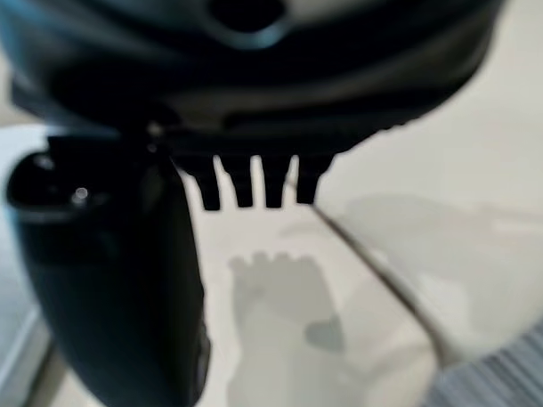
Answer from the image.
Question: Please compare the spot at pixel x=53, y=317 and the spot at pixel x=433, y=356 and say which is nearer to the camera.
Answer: Should be the spot at pixel x=53, y=317.

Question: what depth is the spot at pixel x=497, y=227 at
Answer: 21.6 cm, roughly.

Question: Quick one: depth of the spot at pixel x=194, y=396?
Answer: The camera is 10.6 cm from the spot at pixel x=194, y=396.

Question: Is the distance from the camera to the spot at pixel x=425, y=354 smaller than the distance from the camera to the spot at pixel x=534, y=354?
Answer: yes

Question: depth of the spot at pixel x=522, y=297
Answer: The spot at pixel x=522, y=297 sits about 19.2 cm away.

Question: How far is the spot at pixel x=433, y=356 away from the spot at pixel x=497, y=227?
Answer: Around 11.5 cm.

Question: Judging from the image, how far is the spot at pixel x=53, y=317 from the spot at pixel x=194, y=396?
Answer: Somewhere around 6.4 cm.

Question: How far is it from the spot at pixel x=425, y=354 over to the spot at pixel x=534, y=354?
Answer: They're about 48.0 cm apart.

